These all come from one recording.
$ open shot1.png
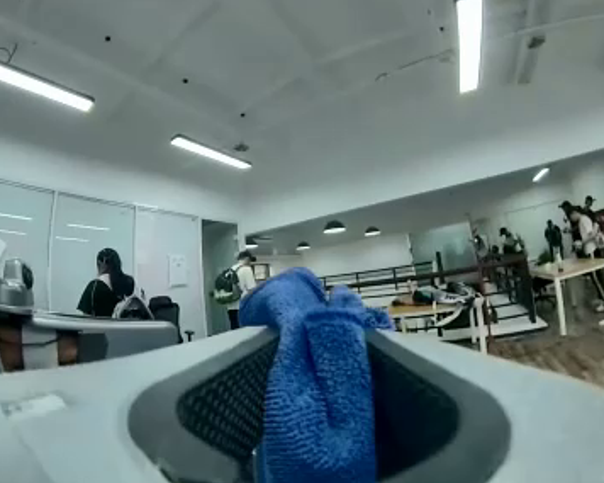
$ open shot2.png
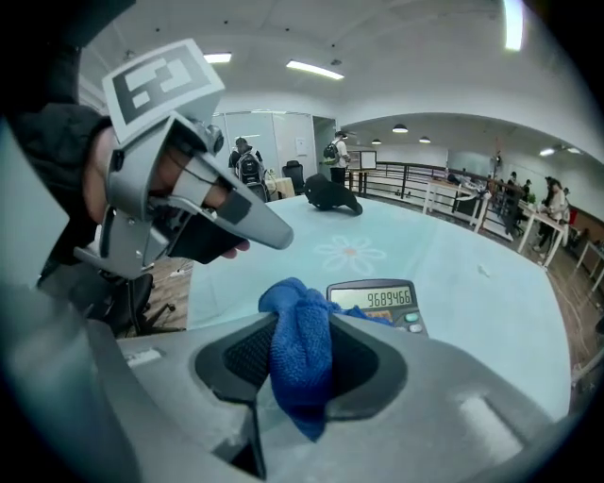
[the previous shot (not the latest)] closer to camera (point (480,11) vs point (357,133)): point (480,11)
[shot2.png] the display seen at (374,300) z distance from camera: 0.15 metres
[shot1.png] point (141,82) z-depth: 2.45 metres
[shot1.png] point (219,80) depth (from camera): 2.78 metres
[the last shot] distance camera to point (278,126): 2.75 metres
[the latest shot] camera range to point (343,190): 0.45 metres
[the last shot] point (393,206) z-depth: 0.53 metres
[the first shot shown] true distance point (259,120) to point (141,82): 1.77 metres
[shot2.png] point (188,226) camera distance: 0.10 metres
